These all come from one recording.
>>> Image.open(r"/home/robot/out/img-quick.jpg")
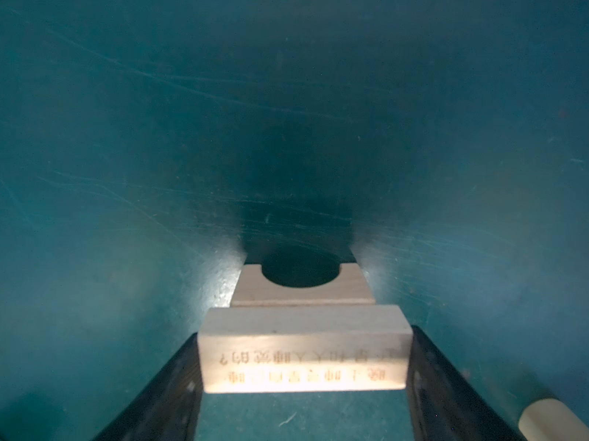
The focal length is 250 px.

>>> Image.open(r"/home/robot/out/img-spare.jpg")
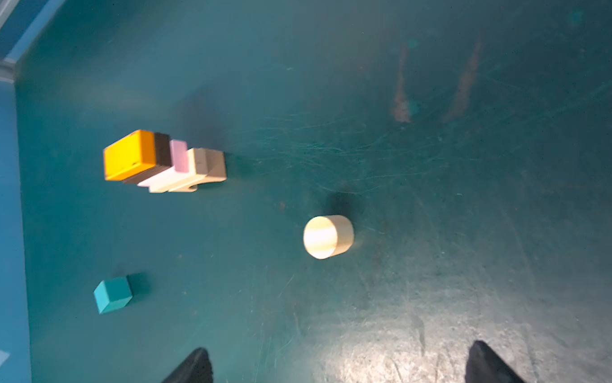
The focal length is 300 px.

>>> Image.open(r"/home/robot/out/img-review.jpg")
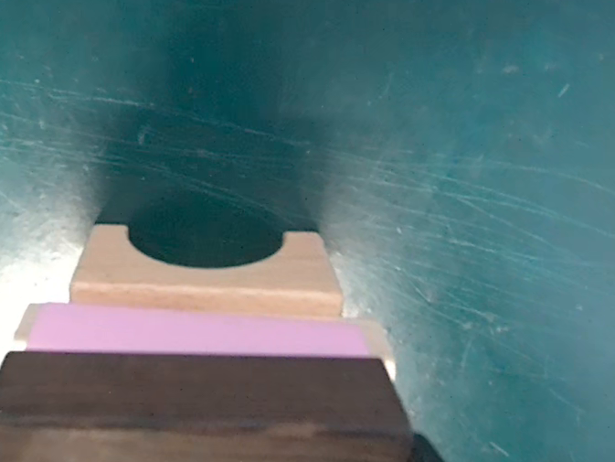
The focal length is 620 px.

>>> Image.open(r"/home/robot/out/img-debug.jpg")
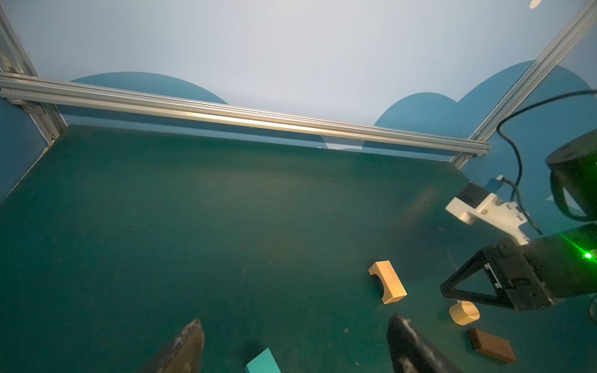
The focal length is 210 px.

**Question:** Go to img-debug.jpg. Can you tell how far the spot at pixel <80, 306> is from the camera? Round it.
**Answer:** 25 cm.

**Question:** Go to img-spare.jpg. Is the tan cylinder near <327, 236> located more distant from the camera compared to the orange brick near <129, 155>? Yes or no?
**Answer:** No.

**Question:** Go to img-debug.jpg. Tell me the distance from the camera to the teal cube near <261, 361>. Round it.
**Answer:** 23 cm.

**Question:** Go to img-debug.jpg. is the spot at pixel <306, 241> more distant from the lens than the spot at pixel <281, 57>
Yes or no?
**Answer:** No.

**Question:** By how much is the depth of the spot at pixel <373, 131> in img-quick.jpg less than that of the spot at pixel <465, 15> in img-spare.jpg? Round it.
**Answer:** 9 cm.

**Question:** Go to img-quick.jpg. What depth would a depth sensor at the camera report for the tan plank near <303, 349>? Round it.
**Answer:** 8 cm.

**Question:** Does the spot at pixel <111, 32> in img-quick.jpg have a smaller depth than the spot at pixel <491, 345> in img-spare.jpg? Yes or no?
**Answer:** Yes.

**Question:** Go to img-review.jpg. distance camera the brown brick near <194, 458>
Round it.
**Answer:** 9 cm.

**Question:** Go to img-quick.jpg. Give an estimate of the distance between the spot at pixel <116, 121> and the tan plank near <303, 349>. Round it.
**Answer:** 12 cm.

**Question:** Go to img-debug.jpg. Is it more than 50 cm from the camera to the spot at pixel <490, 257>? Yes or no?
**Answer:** No.

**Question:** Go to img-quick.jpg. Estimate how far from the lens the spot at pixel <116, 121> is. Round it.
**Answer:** 11 cm.

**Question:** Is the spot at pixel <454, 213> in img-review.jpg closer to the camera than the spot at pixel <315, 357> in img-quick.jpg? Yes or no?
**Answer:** No.

